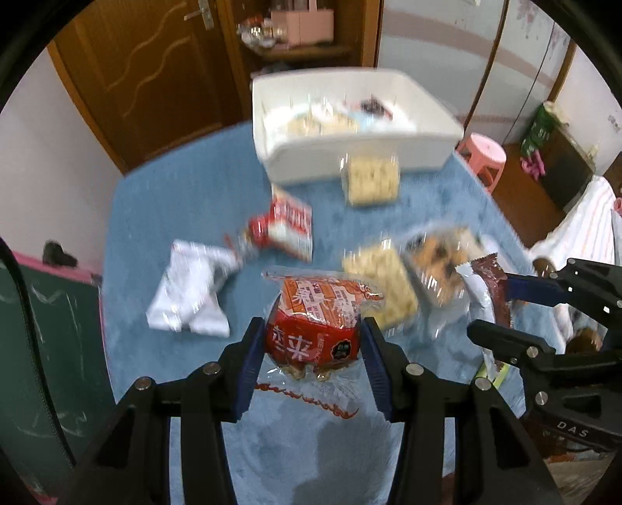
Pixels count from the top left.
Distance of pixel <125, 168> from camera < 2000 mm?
Yes
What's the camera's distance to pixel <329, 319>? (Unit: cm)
Somewhere near 10.8 cm.
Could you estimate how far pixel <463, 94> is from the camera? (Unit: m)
It's about 0.798 m away.
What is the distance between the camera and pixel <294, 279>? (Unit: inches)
Roughly 5.2 in from the viewpoint.
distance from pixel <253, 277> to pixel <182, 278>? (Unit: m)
About 0.086 m.
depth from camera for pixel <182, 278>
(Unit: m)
I'd say 0.236 m.
